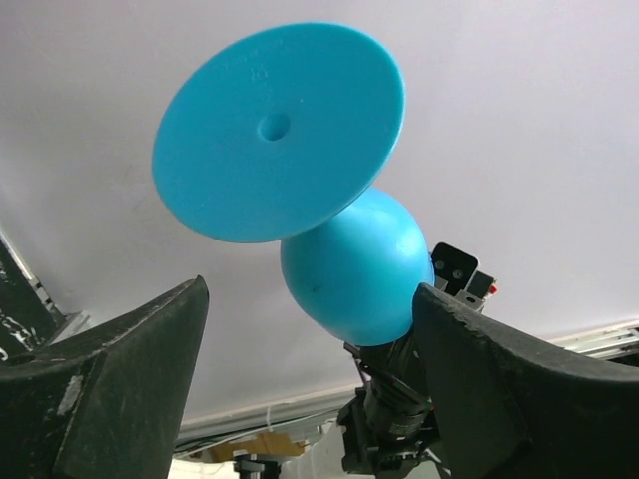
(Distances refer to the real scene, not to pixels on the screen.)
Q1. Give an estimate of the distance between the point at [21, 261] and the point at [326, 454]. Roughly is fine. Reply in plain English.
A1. Best guess: 517 mm.

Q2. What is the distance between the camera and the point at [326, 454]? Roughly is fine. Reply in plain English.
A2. Approximately 432 mm.

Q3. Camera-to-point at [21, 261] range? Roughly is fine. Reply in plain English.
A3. I'd say 577 mm.

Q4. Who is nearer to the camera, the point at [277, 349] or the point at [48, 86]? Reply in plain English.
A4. That would be the point at [48, 86].

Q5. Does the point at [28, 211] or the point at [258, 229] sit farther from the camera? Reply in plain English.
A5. The more distant is the point at [28, 211].

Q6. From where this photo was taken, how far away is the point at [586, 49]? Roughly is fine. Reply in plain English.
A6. About 477 mm.

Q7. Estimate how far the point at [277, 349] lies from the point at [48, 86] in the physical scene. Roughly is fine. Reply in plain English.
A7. Around 523 mm.

